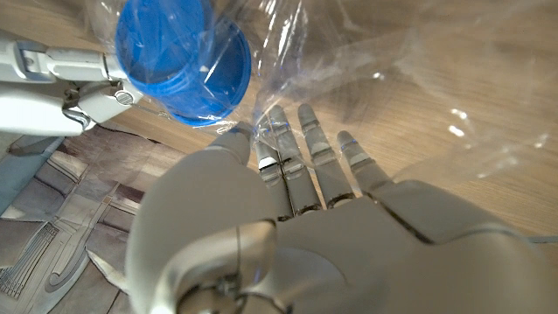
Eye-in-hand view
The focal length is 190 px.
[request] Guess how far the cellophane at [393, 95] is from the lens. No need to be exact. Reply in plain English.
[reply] Relative to the camera, the cellophane at [393, 95] sits at a depth of 0.15 m.
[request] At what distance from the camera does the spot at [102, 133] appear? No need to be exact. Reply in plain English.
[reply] The spot at [102, 133] appears at a camera distance of 0.76 m.
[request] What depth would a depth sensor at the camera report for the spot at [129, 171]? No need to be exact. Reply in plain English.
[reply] Measured from the camera, the spot at [129, 171] is 0.66 m away.
